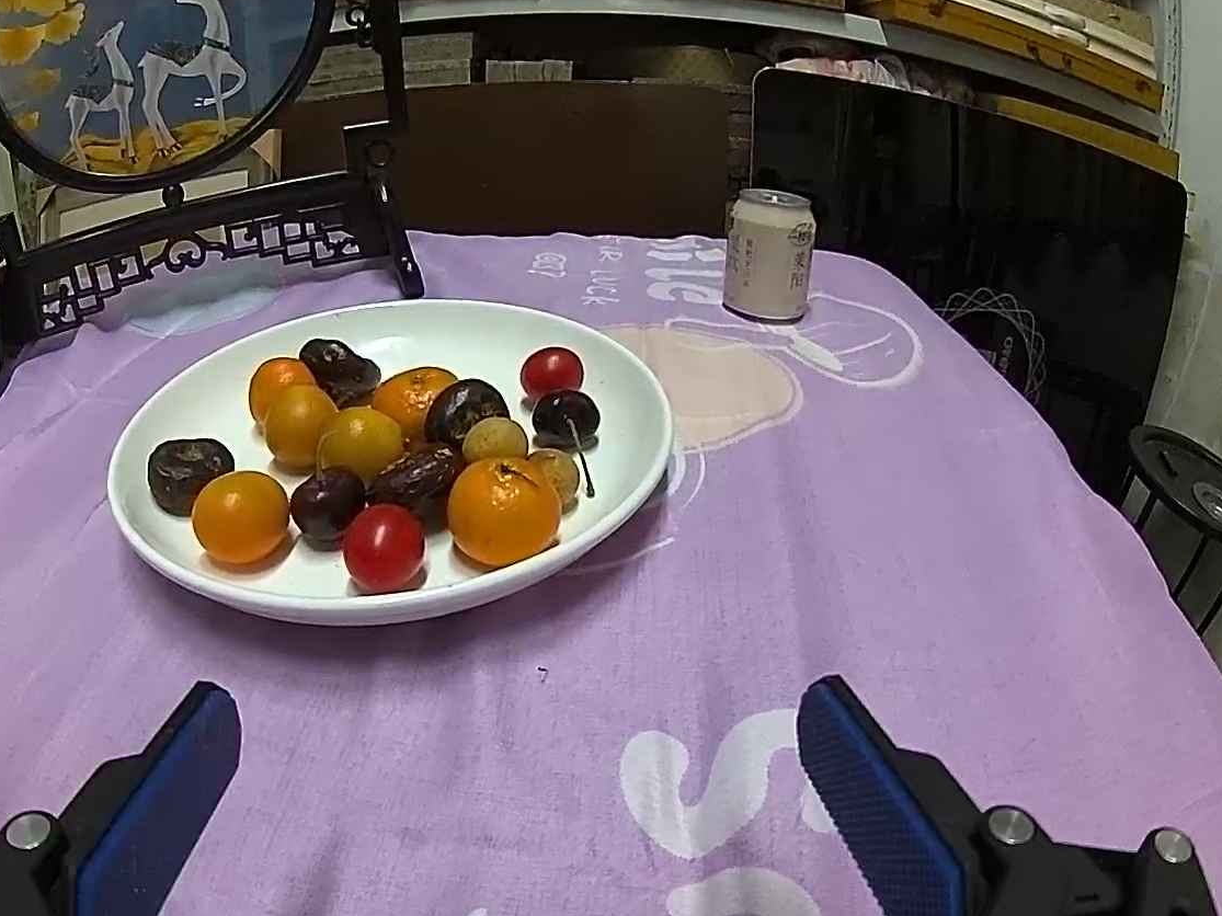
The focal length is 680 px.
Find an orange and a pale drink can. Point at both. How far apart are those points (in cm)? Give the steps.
Orange: at (505, 513), depth ≈ 23.0 cm
Pale drink can: at (773, 226), depth ≈ 41.9 cm
Offset across the image ≈ 26.2 cm
Depth offset = 41.9 − 23.0 = 18.9 cm
Distance = √(offset across the image² + depth offset²) = √(26.2² + 18.9²) = 32.3 cm
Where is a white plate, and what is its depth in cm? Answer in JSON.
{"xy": [475, 340], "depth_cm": 38.5}
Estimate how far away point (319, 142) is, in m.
1.08
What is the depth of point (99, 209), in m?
1.12
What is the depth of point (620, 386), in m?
0.33
